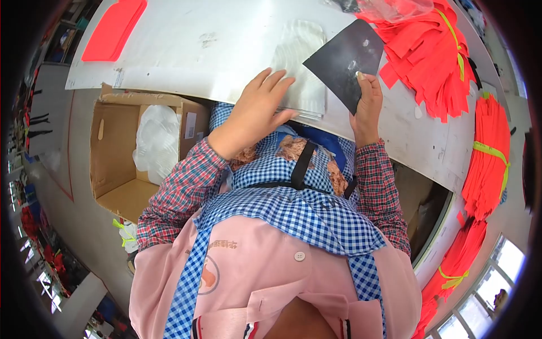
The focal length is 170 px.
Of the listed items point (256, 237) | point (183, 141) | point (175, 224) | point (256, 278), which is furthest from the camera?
point (183, 141)

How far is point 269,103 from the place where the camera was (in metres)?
0.250

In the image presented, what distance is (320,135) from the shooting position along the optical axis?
479mm

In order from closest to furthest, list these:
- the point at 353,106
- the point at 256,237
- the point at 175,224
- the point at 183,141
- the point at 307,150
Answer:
the point at 256,237
the point at 175,224
the point at 353,106
the point at 183,141
the point at 307,150

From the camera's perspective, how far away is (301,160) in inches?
13.63

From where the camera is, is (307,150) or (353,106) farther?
(307,150)

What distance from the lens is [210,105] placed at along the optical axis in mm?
447

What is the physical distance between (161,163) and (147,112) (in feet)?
0.717

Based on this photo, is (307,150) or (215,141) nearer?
(215,141)

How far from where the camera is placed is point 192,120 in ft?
1.203

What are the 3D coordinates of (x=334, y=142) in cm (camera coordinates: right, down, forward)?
(17.9, -8.4, 46.7)

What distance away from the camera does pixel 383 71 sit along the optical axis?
366 millimetres

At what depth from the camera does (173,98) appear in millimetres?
298

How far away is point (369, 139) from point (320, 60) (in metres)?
0.176

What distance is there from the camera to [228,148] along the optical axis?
0.253 meters

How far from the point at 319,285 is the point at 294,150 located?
0.294m

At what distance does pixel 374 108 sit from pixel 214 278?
359 mm

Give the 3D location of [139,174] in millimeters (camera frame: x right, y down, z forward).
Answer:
(-590, 14, 615)

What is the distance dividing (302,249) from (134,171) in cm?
79.3

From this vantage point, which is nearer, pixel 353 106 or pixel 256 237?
pixel 256 237

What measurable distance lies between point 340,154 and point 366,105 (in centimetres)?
19.9

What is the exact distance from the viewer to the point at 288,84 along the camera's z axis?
264 mm

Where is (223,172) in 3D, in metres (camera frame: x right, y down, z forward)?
(-0.102, 0.002, 0.361)
